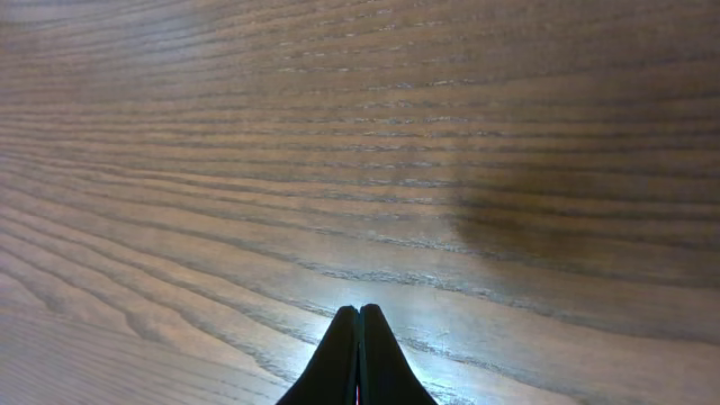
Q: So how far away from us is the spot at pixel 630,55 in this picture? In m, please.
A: 0.113 m.
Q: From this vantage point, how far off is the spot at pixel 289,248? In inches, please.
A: 6.4 in from the camera.
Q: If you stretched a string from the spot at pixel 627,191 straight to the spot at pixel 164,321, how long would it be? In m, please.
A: 0.216 m
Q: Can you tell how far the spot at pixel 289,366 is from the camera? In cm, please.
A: Maybe 16.3 cm.
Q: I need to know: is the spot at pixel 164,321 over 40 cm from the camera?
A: No
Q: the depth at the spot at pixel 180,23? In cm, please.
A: That's 19.3 cm.
